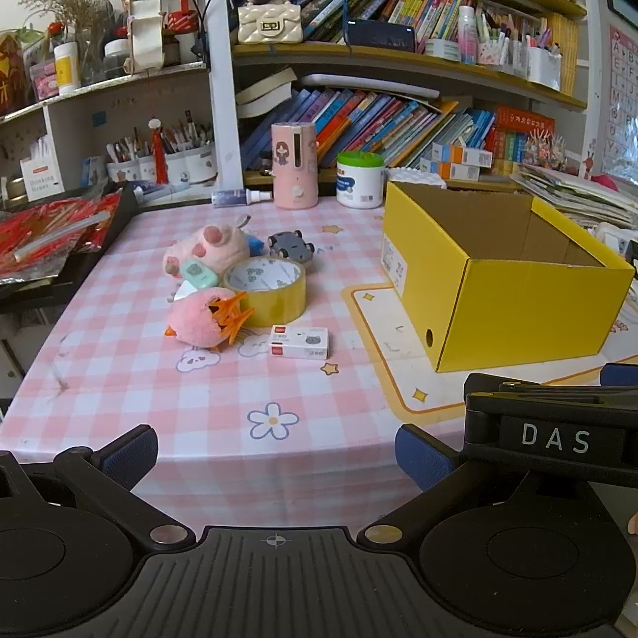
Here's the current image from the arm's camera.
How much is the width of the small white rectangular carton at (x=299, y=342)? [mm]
Roughly 32 millimetres.
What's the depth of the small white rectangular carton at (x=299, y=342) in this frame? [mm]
Roughly 343 millimetres.
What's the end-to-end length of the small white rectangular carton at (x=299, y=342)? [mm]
Roughly 58 millimetres.
